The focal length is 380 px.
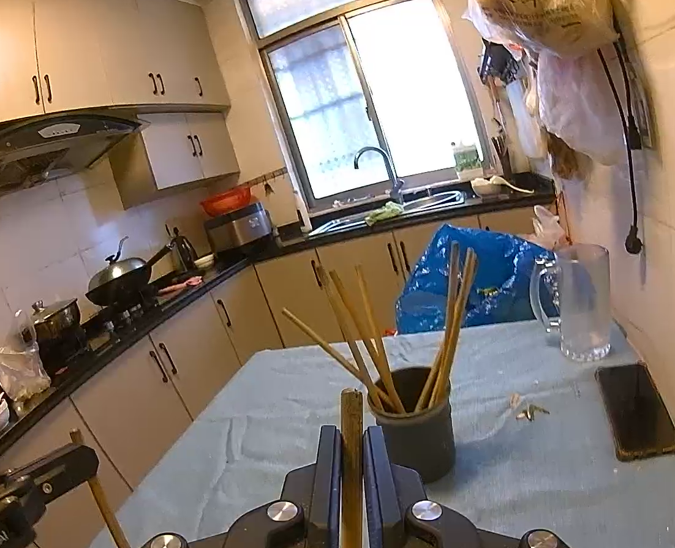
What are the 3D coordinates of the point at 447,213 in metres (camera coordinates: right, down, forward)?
(0.444, -0.255, 1.487)

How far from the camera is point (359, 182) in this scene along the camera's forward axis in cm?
225.0

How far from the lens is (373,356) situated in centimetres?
36.2

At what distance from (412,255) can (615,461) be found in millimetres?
1348

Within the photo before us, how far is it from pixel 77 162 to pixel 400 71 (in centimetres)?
174.7

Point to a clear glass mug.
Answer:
(579,301)

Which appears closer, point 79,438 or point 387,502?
point 387,502

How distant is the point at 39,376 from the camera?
2.764ft

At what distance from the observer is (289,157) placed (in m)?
2.241

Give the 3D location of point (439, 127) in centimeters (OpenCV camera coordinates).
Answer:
(56.4, -85.0, 197.9)

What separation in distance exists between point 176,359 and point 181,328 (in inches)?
4.90

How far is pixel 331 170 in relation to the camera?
229.2cm

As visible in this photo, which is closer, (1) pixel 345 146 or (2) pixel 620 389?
(2) pixel 620 389

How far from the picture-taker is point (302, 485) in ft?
0.271

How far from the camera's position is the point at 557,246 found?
3.791ft

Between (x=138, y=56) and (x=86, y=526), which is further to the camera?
(x=138, y=56)

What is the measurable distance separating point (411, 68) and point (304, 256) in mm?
1265

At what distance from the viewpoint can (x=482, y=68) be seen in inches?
59.17
